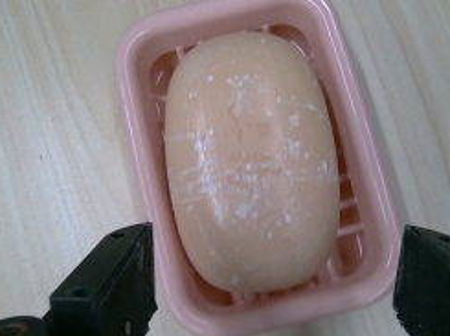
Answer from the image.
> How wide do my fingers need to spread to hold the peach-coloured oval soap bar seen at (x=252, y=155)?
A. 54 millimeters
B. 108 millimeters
A.
